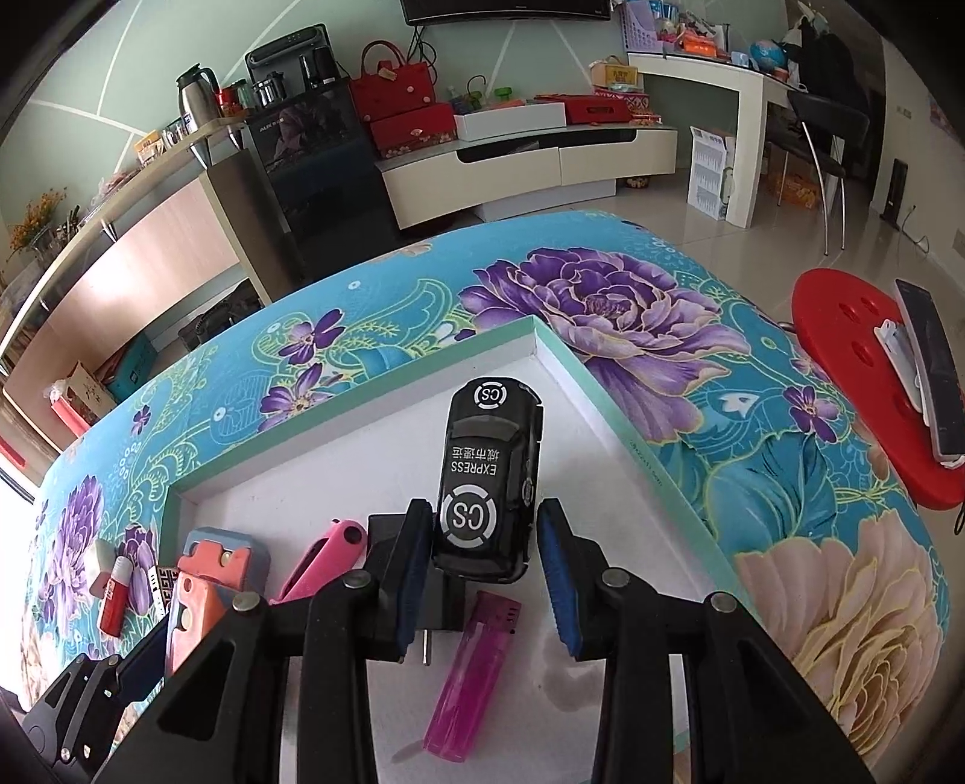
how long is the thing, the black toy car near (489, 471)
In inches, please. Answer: 2.7
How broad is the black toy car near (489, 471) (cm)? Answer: 3.1
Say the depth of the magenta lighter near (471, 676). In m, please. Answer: 0.125
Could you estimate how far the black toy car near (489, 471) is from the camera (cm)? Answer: 10.9
